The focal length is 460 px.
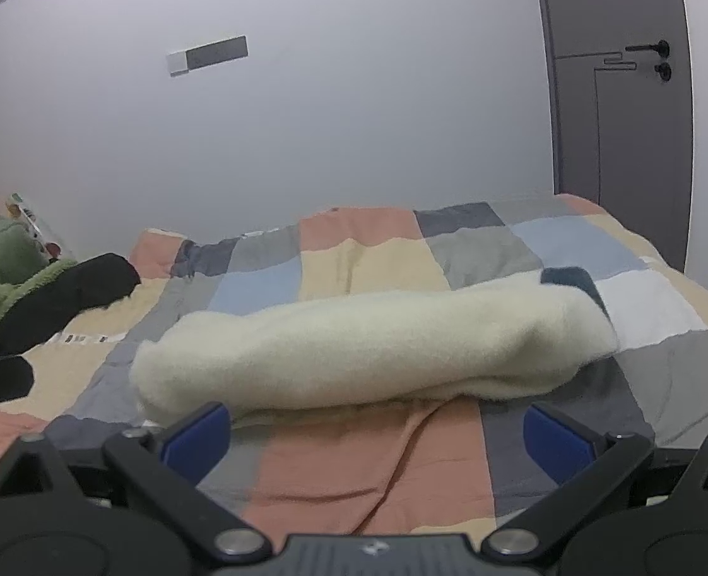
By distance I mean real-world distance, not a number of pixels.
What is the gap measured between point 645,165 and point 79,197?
2.287 m

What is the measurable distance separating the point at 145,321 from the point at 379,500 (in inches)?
21.87

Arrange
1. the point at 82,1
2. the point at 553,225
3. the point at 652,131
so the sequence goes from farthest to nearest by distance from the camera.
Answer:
the point at 82,1 > the point at 652,131 > the point at 553,225

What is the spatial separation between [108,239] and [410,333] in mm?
2002

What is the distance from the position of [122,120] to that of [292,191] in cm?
83.7

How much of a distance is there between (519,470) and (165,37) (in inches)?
78.84

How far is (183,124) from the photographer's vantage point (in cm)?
180.7

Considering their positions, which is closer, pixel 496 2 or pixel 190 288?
pixel 190 288

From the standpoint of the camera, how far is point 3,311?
71.4 cm

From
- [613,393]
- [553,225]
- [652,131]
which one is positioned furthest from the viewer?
[652,131]

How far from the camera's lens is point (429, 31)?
1685mm

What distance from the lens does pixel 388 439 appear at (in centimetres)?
40.1

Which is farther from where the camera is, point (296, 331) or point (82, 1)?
point (82, 1)

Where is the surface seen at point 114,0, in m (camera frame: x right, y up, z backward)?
(-1.054, 1.243, -1.550)

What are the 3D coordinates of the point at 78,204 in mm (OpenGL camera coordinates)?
(-1304, 393, -1909)

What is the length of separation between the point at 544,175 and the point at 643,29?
96.6 centimetres

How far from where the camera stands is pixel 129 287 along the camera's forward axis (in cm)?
86.4

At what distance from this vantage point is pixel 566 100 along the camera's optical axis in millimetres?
1639

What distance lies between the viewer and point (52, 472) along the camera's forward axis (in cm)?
6.8

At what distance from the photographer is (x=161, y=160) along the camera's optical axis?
186.1cm

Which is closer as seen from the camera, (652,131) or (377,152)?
(652,131)

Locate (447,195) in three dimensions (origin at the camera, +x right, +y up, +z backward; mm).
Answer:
(401, 402, -1971)

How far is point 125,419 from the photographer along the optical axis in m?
0.481
